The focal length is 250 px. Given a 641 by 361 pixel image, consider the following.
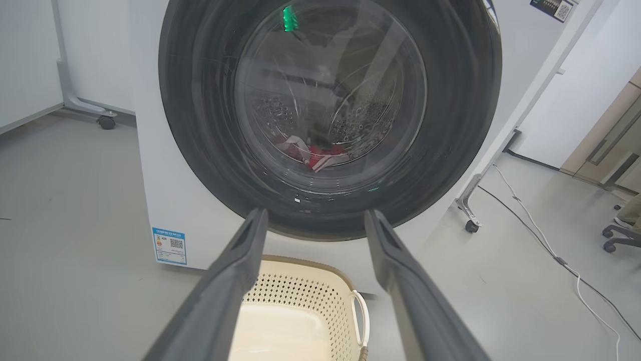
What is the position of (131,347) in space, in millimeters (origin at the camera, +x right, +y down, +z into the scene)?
(-347, 279, 437)

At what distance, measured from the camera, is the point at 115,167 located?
0.826 metres

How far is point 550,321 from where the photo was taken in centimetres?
81.3

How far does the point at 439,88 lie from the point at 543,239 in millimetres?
1511

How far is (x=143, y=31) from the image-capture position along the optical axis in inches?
11.97

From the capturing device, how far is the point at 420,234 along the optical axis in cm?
53.1

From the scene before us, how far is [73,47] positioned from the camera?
84.6 centimetres

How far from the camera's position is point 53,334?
1.350ft

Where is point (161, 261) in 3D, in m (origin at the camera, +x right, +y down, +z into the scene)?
(-0.365, 0.150, 0.557)

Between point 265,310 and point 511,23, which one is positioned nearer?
point 511,23

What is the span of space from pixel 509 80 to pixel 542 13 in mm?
90

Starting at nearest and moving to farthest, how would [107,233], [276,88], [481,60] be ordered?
[481,60]
[276,88]
[107,233]

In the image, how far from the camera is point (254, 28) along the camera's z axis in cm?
32.6

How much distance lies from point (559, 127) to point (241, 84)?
3619 millimetres

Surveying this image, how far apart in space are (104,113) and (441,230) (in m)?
1.565

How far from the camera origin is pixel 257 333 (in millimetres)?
518

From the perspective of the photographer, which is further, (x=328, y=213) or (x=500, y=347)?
(x=500, y=347)
